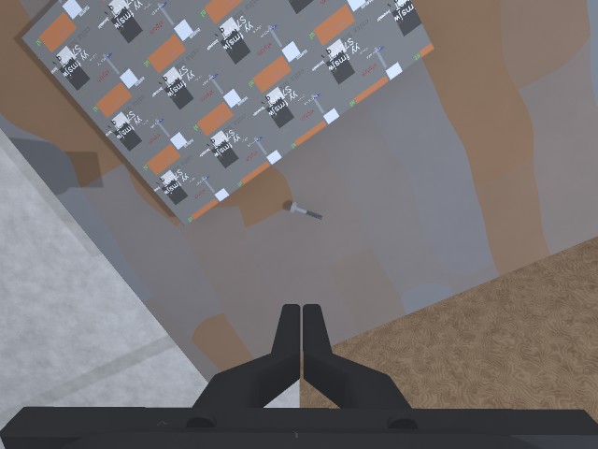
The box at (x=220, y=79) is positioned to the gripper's left.
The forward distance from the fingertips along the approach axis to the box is 0.16 m.
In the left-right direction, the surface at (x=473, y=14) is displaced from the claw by 0.13 m right.
